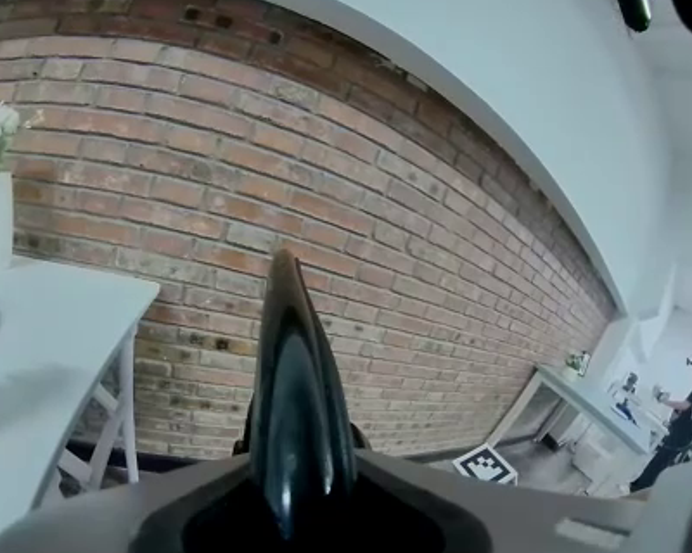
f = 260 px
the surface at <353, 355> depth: 814 millimetres.
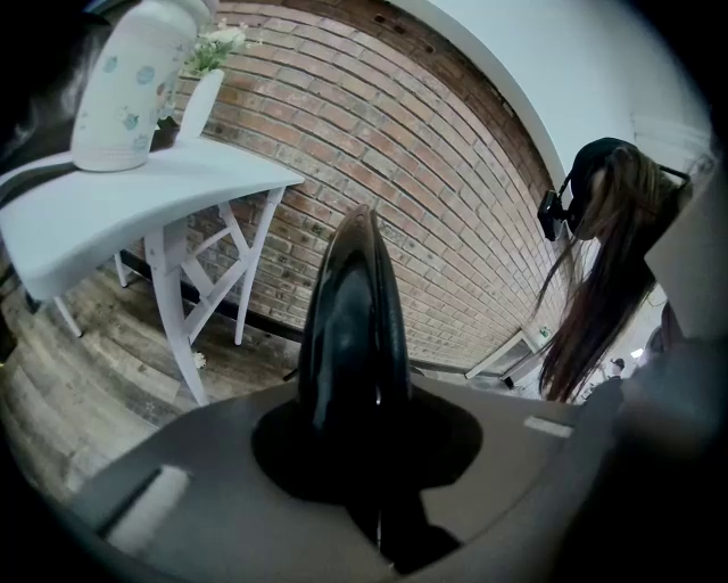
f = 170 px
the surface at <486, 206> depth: 590 millimetres.
